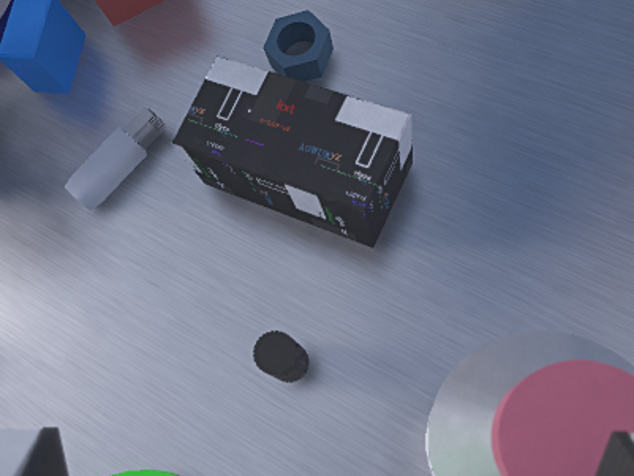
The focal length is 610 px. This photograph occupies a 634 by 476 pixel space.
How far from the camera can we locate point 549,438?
0.113 metres

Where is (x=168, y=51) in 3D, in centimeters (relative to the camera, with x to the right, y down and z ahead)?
(-7.2, -9.0, 30.2)

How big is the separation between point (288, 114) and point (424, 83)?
0.238 ft

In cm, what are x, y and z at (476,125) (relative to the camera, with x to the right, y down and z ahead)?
(6.5, -4.5, 26.3)

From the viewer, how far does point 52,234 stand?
0.919ft

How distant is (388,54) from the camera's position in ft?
0.923

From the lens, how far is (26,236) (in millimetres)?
282

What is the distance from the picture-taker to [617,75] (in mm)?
261

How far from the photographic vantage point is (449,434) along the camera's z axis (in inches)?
5.59

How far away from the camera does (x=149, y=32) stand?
0.308m

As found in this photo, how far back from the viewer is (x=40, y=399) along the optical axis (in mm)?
255

